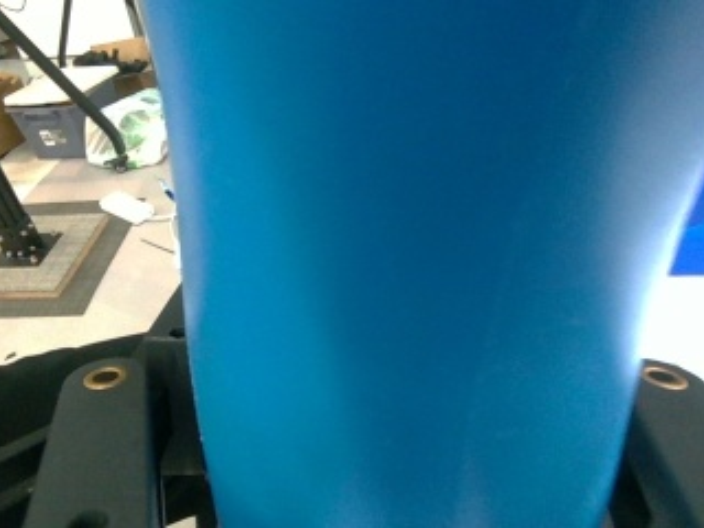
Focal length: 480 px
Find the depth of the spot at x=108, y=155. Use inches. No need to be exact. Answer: 87in
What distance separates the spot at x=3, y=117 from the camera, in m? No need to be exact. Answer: 2.36m
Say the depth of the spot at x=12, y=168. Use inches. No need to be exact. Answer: 87in
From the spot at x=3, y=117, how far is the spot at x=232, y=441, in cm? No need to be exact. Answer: 305cm
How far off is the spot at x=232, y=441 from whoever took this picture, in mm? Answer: 61mm
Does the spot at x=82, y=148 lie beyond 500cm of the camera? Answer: no
